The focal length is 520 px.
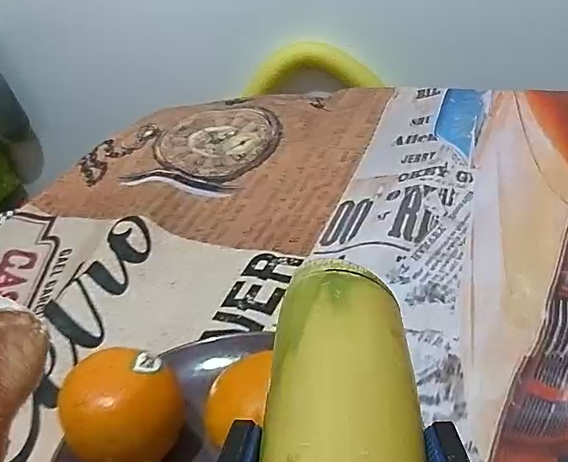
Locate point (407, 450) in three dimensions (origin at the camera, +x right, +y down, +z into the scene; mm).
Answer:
(24, 43, 95)

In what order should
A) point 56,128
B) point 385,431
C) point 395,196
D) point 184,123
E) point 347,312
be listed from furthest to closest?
point 56,128, point 184,123, point 395,196, point 347,312, point 385,431

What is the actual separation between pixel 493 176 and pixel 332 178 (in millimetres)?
143

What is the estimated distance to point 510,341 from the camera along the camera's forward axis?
26.9 centimetres

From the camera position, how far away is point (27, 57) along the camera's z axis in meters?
1.378

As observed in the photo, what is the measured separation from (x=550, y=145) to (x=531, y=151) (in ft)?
0.072

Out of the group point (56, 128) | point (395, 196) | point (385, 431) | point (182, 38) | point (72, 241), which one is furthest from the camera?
point (56, 128)

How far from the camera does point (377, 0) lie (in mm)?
1143

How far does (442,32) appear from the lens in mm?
1145

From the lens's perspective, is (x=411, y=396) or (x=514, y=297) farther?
(x=514, y=297)

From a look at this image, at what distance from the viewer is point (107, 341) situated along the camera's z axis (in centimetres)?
34.8

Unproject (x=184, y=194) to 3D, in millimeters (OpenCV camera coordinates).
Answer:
(-91, -35, 473)

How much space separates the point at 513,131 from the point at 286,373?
1.294 ft

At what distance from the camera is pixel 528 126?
429mm

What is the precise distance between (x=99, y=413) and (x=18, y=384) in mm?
81

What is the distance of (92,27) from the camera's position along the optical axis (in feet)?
4.286

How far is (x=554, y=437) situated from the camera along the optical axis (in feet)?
0.695

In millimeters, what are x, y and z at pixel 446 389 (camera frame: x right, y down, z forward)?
(84, 81, 252)

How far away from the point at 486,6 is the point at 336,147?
2.773 ft

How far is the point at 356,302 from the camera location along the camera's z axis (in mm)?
129

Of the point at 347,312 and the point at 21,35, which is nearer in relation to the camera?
the point at 347,312

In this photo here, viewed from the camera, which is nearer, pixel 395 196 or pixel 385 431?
pixel 385 431

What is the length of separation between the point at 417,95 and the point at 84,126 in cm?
120.5
